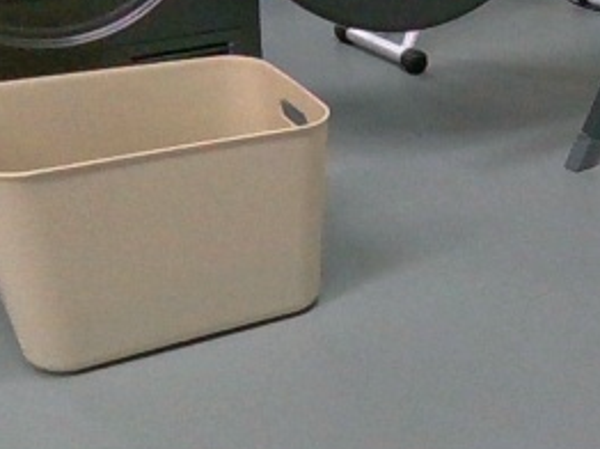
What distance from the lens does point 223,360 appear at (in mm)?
1045

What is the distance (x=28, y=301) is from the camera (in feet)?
3.248

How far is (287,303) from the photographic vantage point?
109.8cm

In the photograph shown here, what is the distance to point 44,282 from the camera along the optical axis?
3.214 feet
